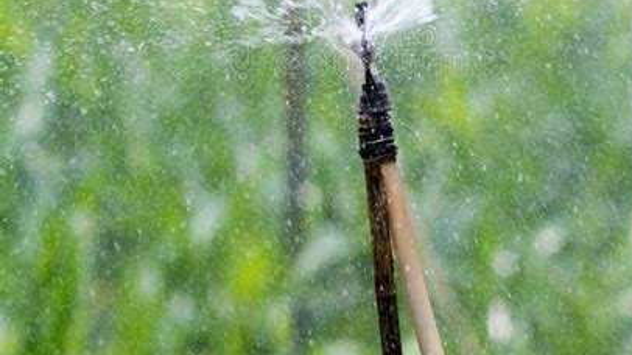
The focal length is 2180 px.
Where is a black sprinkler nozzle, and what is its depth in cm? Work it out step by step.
Location: (372, 103)
Edge pixels: (360, 3), (379, 161)
Size in pixels = √((379 - 360)² + (161 - 3)²) = 159 px
Physical size ≈ 8.8 cm
Depth = focal length × physical size / size in pixels = 2180 × 8.8 / 159 = 120.7 cm
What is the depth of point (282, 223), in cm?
202.5
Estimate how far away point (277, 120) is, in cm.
204.6
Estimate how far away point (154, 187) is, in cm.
200.9
